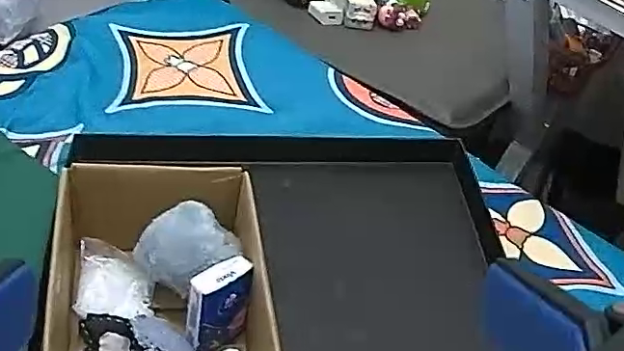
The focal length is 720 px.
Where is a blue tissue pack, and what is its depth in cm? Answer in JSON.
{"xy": [218, 299], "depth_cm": 49.9}
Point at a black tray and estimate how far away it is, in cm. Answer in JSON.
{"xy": [367, 271], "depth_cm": 62.9}
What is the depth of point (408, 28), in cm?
108.9
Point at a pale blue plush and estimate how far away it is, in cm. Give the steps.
Position in the image: (186, 236)
Opposite edges: (146, 273), (218, 221)
Apparent size = √((218 - 146)² + (273 - 221)²) = 89 px
Real size ≈ 6.8 cm
Distance = focal length × real size / apparent size = 720 × 6.8 / 89 = 55.0 cm
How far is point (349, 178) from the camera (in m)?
0.724
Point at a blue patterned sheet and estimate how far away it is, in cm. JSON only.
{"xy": [176, 59], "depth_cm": 89.0}
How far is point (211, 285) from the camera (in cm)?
49.3
